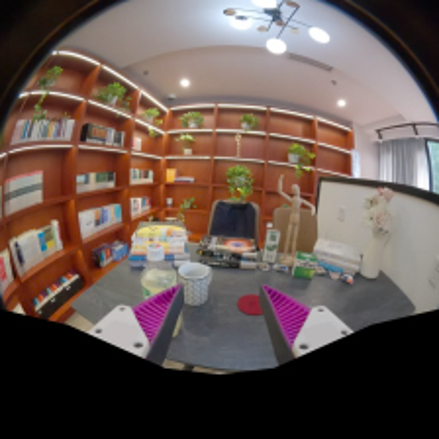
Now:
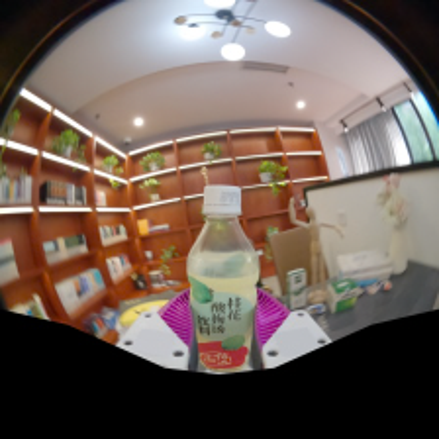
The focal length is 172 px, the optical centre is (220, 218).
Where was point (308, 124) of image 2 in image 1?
[346, 123]
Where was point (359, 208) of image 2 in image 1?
[356, 209]
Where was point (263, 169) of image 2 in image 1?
[292, 150]
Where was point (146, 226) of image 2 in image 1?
[173, 175]
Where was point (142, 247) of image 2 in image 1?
[164, 193]
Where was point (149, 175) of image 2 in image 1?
[187, 131]
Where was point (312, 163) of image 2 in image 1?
[341, 160]
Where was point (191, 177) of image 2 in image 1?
[224, 140]
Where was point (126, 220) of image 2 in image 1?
[156, 166]
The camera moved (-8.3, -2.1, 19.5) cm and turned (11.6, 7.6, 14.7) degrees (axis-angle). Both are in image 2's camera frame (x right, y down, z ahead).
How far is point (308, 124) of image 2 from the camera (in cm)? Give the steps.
Match in image 1: (346, 123)
Lens distortion: too large to triangulate
Depth by eye ≈ 239.9 cm
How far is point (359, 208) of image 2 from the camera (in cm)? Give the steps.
Match in image 1: (356, 209)
Lens distortion: too large to triangulate
Depth by eye ≈ 73.1 cm
